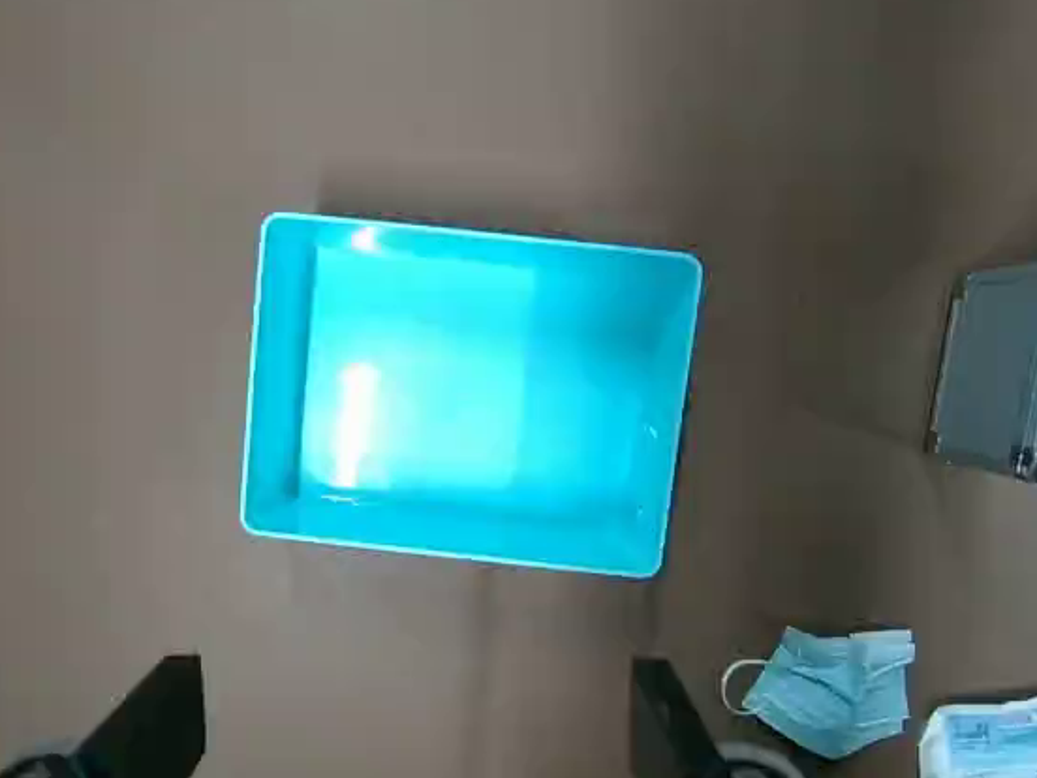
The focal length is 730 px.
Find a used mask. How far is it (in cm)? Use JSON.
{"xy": [833, 692], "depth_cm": 64.0}
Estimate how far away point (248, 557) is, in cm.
64.0
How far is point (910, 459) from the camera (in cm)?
61.9
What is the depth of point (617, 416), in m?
0.622
